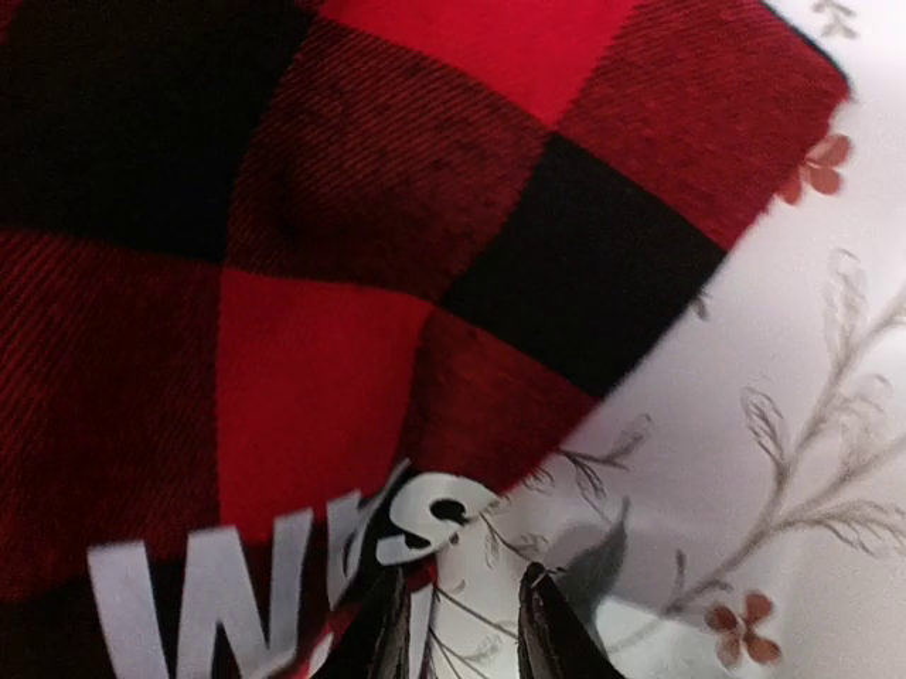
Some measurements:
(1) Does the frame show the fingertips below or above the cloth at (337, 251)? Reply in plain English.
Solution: In the frame, the fingertips are below the cloth at (337, 251).
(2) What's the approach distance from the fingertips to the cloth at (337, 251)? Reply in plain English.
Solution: 0.7 centimeters along the approach axis.
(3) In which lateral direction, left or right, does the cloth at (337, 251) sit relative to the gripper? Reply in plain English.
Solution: Left, I think.
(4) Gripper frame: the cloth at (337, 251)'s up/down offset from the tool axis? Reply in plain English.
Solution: Moving 6.9 centimeters up aligns it.
